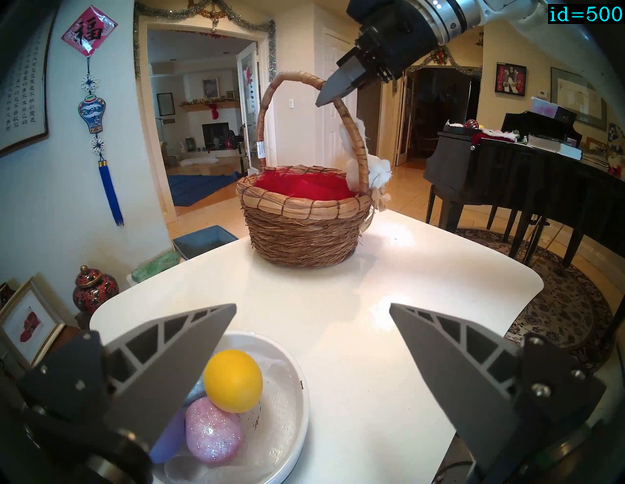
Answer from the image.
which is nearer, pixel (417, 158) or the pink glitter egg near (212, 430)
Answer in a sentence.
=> The pink glitter egg near (212, 430) is closer to the camera.
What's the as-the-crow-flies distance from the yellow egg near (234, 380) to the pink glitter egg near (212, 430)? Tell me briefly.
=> Approximately 38 mm.
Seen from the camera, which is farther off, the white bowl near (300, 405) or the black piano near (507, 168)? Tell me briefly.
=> The farther one is the black piano.
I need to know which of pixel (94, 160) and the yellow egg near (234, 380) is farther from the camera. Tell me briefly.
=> Pixel (94, 160), by depth.
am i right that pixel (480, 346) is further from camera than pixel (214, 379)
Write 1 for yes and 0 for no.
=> 0
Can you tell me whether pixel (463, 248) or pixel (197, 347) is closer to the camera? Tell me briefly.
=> Pixel (197, 347), it seems.
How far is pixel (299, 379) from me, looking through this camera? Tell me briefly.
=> That's 175 mm.
